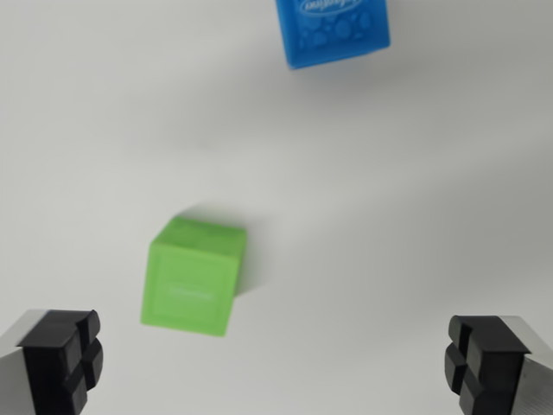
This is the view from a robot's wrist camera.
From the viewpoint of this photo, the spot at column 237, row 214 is 31 cm away.
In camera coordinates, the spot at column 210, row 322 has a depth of 28 cm.
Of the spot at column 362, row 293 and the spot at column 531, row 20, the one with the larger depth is the spot at column 362, row 293.
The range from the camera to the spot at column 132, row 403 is 35 cm.
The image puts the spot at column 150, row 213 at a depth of 31 cm.
